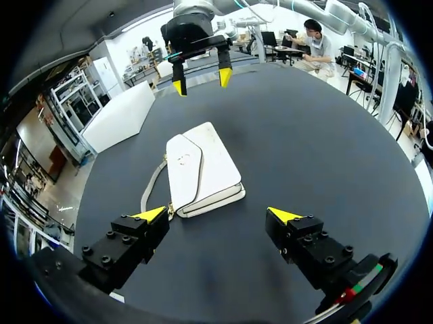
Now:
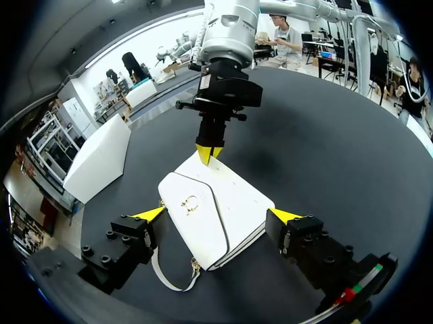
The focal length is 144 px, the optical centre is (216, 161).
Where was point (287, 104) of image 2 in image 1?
[298, 105]
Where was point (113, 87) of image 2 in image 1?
[147, 53]
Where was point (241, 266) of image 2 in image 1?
[205, 223]
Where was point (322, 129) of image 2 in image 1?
[320, 135]
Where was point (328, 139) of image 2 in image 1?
[322, 145]
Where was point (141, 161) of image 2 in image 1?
[157, 125]
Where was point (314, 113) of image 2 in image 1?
[319, 120]
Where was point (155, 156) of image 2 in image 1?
[170, 123]
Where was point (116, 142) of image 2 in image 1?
[139, 105]
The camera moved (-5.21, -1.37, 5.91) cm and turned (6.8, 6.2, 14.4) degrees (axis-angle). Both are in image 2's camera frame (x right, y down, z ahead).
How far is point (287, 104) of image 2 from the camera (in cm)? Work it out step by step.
Match in image 1: (298, 105)
Lens distortion: too large to triangulate
Estimated depth ~ 42.5 cm
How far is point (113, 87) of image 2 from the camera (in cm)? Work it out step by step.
Match in image 1: (147, 53)
Lens distortion: too large to triangulate
Estimated depth ~ 377.2 cm
